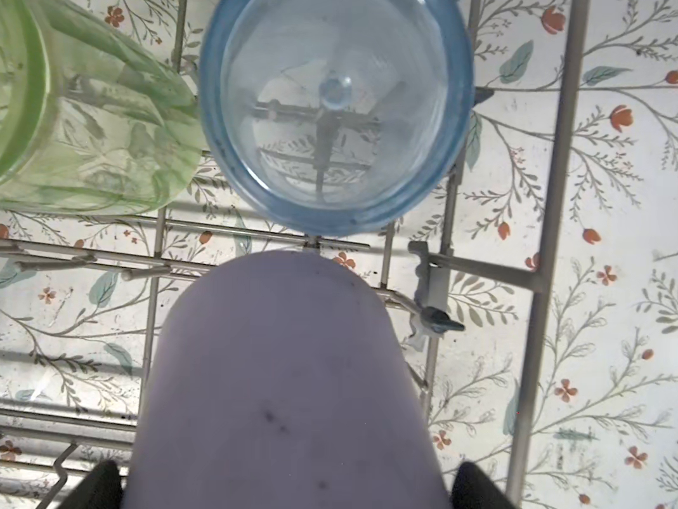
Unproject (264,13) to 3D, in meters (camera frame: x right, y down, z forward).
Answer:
(-0.018, -0.052, 0.096)

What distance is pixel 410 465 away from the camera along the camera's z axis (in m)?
0.087

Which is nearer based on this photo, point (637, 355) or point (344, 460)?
point (344, 460)

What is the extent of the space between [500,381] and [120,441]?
0.255 metres

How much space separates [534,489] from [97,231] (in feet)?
1.085

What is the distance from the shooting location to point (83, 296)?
266 mm

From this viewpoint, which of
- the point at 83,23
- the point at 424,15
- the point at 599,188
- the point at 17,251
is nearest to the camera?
the point at 424,15

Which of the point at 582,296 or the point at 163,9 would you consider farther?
the point at 582,296

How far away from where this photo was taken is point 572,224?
0.301 m

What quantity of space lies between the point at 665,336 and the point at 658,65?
16.6cm

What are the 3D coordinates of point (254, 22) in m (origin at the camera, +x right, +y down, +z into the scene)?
(-0.020, -0.051, 0.096)

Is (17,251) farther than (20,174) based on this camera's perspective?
Yes

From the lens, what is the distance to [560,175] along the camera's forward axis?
0.131m

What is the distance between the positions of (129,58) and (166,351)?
107mm

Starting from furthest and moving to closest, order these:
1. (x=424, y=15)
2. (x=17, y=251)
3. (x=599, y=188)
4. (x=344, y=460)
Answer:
(x=599, y=188), (x=17, y=251), (x=424, y=15), (x=344, y=460)

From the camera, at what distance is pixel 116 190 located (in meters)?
0.158

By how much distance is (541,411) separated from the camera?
0.997ft

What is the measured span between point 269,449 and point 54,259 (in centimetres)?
25.8

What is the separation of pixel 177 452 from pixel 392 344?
5.7 cm

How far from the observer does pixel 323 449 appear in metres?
0.080

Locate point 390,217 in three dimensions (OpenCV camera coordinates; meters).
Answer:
(0.012, -0.009, 0.110)

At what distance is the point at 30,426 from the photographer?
0.266 meters

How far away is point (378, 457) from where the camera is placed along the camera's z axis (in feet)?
0.273
